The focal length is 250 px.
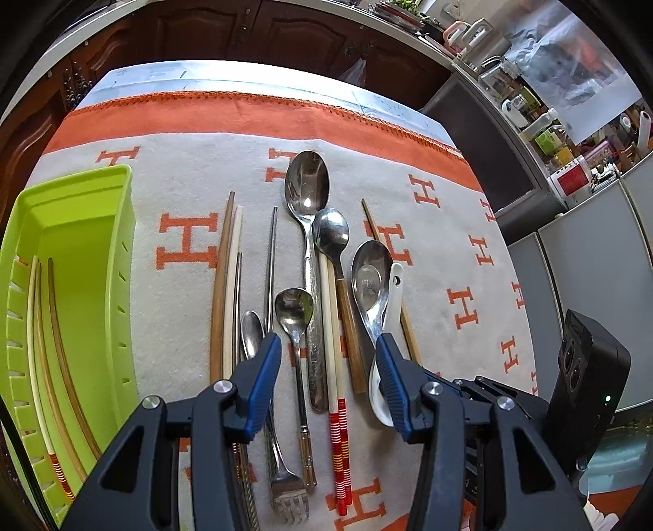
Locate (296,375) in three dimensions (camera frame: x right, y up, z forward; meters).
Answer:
(-0.019, -0.065, 0.158)

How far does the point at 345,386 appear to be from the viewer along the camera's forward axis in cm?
16.9

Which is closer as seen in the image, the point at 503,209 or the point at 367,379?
the point at 367,379

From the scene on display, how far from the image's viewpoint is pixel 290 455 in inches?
5.35

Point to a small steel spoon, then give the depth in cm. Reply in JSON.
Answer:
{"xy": [294, 310], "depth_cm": 16.6}

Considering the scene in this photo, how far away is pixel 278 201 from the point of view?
20.0 centimetres

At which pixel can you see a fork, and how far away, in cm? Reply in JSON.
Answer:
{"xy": [286, 489], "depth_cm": 11.7}

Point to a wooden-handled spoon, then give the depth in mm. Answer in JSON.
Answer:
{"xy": [332, 237], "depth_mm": 195}

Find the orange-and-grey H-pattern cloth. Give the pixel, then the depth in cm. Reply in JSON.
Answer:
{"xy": [183, 184], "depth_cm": 17.1}

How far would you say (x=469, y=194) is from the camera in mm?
349

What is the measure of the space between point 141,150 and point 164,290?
14.1 centimetres

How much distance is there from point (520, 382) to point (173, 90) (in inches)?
23.90

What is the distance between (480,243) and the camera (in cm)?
30.8

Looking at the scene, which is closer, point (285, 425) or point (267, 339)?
point (267, 339)

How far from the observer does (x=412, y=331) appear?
20.4 centimetres

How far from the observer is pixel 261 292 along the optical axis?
0.557ft

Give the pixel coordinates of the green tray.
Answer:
[72,229]

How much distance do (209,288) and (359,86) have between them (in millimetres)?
922

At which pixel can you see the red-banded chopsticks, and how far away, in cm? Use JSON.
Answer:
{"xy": [331, 367], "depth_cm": 16.4}

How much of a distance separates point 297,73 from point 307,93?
6.8 centimetres

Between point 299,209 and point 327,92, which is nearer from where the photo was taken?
point 299,209

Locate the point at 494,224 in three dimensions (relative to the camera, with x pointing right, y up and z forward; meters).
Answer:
(0.291, 0.090, 0.352)

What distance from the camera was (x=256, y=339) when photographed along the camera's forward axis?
0.156 m
